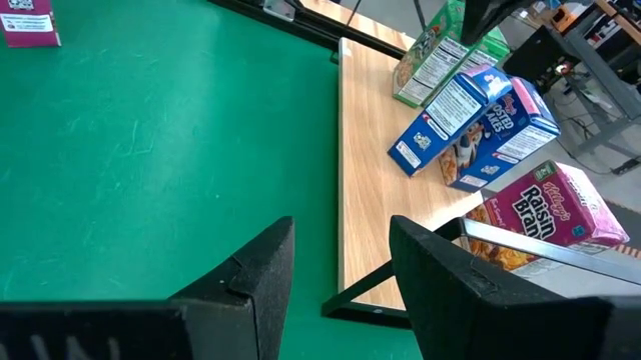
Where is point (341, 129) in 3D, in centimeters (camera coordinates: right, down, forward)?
(2.7, -5.9, 38.5)

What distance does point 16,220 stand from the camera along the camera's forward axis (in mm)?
242

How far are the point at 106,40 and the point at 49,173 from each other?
0.625 ft

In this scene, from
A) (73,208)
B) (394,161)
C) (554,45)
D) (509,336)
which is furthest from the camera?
(554,45)

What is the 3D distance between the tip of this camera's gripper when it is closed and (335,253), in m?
0.229

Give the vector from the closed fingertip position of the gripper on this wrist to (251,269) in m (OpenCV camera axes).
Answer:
(-0.024, 0.001, -0.040)

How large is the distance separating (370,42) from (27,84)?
0.504 m

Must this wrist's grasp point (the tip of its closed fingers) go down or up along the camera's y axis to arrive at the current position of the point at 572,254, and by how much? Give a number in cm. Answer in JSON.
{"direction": "down", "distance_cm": 2.4}

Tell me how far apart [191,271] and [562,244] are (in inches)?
11.71

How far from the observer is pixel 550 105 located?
297.9 centimetres

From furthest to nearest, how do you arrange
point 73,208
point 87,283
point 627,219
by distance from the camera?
point 627,219, point 73,208, point 87,283

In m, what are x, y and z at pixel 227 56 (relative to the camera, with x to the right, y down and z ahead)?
(-0.122, -0.167, 0.442)

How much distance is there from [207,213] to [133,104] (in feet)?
0.484

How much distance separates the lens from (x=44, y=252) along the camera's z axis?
237 mm

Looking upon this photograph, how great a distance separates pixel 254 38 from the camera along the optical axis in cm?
48.9

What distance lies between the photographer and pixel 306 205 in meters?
0.352

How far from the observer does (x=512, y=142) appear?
32.7 cm

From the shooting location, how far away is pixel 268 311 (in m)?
0.071

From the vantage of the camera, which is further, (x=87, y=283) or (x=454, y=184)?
(x=454, y=184)

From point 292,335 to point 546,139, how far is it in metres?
0.306

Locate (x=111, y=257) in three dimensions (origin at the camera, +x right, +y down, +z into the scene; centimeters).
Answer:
(-16.1, 6.1, 25.2)

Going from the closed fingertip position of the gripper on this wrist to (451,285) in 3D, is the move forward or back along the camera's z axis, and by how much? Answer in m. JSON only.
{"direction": "back", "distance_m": 0.042}

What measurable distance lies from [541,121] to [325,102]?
0.263 metres

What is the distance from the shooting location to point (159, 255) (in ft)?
0.875

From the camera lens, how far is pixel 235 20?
1.620 feet

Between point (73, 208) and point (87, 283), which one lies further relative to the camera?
point (73, 208)

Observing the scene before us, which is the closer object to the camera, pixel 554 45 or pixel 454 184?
pixel 454 184
